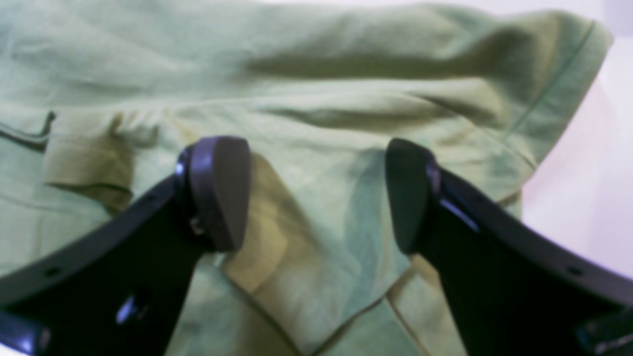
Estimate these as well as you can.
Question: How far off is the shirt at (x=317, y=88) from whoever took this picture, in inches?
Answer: It's roughly 4.5in from the lens.

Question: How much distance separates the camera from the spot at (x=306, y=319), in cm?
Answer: Its depth is about 10.4cm.

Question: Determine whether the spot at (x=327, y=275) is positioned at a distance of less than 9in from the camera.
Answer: Yes.

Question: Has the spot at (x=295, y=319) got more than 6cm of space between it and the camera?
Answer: Yes.

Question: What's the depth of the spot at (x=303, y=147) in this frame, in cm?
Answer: I'd say 11.3cm.

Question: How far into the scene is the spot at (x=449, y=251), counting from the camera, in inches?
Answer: About 2.9in.

